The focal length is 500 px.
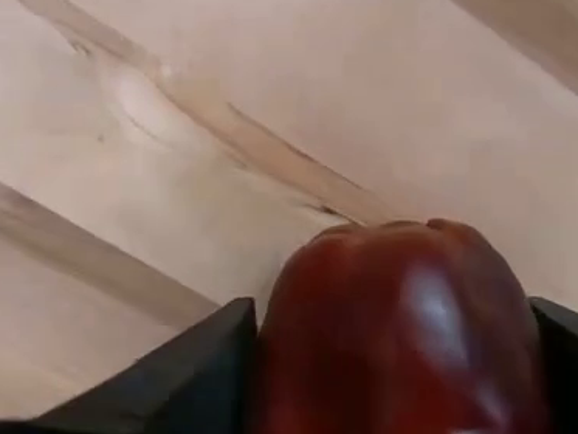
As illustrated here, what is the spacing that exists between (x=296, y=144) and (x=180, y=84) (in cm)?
3.0

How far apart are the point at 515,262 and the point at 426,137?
0.135 ft

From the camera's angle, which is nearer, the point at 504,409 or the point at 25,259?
the point at 504,409

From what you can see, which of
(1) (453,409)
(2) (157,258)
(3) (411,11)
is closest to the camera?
(1) (453,409)

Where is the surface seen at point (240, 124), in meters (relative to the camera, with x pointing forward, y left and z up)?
(0.122, 0.011, 0.022)

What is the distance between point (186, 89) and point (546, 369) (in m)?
0.096

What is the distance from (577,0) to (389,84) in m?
0.046

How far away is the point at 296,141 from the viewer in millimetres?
122

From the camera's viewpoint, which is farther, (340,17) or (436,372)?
(340,17)

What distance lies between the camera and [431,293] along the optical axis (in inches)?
3.34

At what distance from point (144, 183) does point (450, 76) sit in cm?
7.7

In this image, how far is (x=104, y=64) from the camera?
4.75 inches

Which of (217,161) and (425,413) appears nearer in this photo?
(425,413)

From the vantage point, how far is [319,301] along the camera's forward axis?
93mm

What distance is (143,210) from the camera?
129 millimetres

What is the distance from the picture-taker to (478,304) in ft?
0.283

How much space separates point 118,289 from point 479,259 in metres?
0.091

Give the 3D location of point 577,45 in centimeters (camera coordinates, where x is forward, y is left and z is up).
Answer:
(11.0, -6.7, 4.0)

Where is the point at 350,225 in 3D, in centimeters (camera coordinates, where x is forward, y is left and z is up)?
(12.5, -1.6, -0.2)

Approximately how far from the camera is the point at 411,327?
0.272ft

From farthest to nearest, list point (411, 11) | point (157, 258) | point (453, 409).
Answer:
1. point (157, 258)
2. point (411, 11)
3. point (453, 409)

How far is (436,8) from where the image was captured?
0.363 ft

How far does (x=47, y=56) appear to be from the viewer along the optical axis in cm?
12.1
